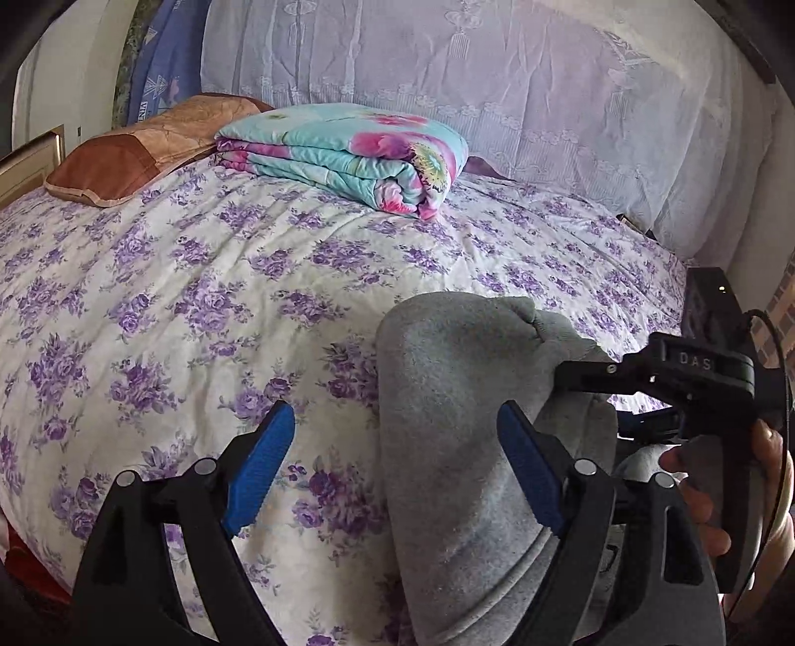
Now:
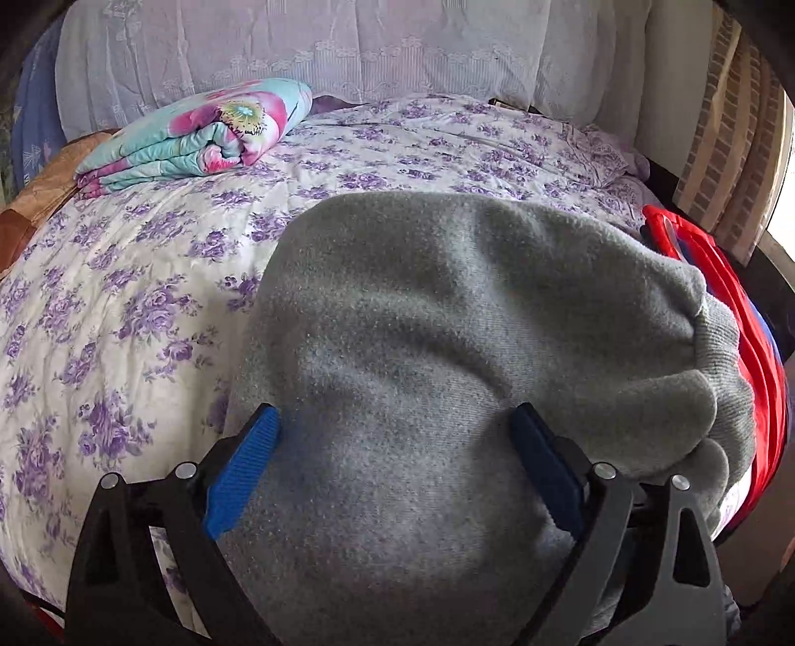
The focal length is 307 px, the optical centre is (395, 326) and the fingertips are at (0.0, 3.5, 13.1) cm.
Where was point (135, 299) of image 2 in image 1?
[341, 348]
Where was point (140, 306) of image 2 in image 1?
[351, 358]
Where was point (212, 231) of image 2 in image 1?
[413, 296]
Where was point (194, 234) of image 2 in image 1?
[396, 293]
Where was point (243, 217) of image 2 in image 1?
[439, 290]
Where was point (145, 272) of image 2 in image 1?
[345, 316]
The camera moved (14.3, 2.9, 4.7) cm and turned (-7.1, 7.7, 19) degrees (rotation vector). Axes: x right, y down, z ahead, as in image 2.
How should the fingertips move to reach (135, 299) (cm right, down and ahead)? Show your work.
Match in image 1: (341, 348)
Lens distortion: too large to triangulate
Depth ≈ 17.8 cm
Right of the camera ≈ -20.8 cm
Down from the camera ≈ -2.1 cm
Offset = (right, down, depth) - fingertips = (-20.8, -2.1, 17.8) - (0.0, 3.5, 13.1) = (-20.8, -5.6, 4.7) cm
Between the fingers? no
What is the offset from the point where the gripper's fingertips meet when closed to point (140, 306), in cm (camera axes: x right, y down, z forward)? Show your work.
Match in image 1: (351, 358)
Lens distortion: too large to triangulate
Depth ≈ 17.2 cm
Right of the camera ≈ -19.3 cm
Down from the camera ≈ -1.5 cm
Offset = (right, down, depth) - fingertips = (-19.3, -1.5, 17.2) - (0.0, 3.5, 13.1) = (-19.3, -5.0, 4.1) cm
Between the fingers? no
